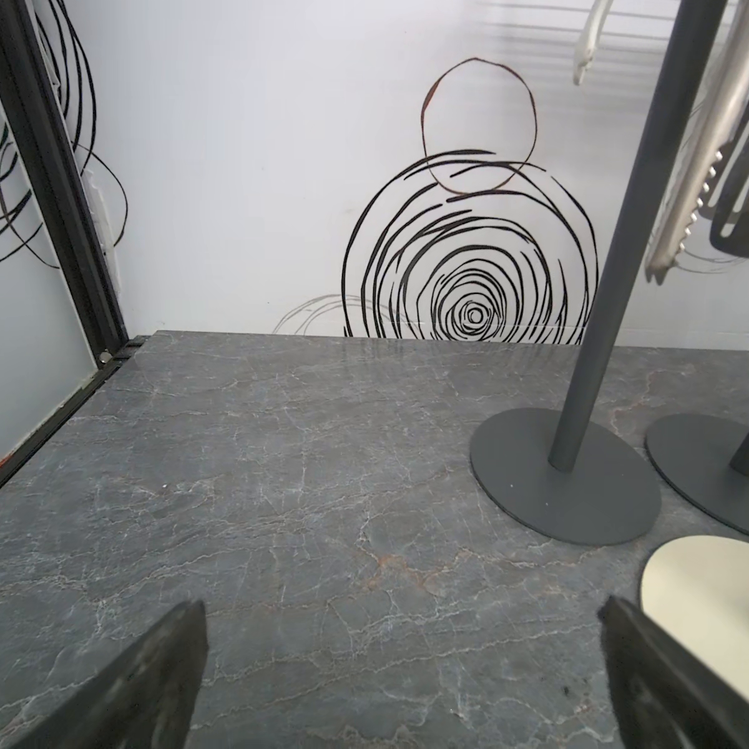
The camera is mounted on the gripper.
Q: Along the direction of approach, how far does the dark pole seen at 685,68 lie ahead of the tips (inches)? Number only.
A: 6.7
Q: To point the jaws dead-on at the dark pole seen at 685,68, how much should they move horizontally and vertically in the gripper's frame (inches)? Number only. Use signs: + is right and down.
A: (+5.2, -4.7)
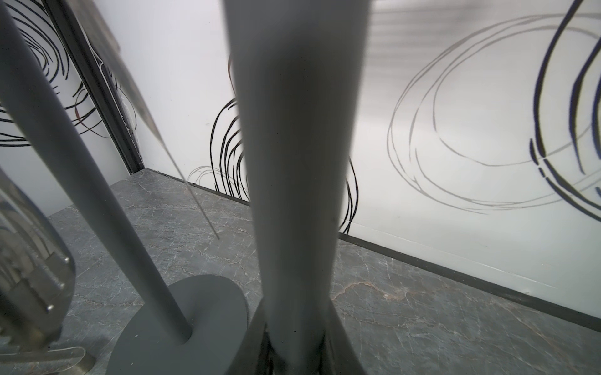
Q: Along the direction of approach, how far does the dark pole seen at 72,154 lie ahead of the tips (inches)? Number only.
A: 1.8
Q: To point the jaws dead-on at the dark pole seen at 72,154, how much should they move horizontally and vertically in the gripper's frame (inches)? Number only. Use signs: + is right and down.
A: (-4.7, -2.0)
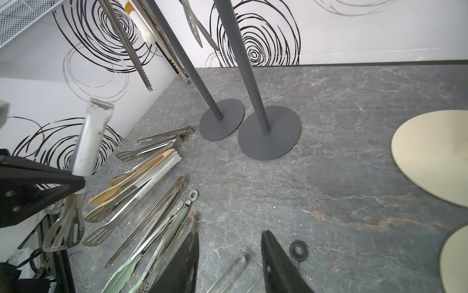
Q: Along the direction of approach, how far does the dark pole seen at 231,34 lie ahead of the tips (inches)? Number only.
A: 7.6
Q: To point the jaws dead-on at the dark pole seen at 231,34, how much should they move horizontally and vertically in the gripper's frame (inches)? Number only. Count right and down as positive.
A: (+0.0, -4.5)
